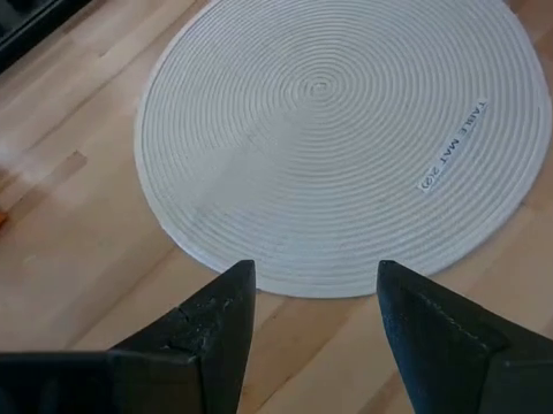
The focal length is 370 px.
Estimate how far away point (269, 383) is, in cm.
25.8
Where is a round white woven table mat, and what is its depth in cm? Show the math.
Location: (343, 137)
Endpoints: (135, 148), (547, 148)
Span in the image = 547 - 135 = 412 px
Real span: about 35.1 cm
Depth = focal length * real span / span in the image = 370 * 35.1 / 412 = 31.5 cm
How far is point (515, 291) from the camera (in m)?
0.246
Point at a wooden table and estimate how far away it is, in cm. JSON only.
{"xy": [62, 230], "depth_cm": 34.6}
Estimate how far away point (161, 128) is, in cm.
36.3
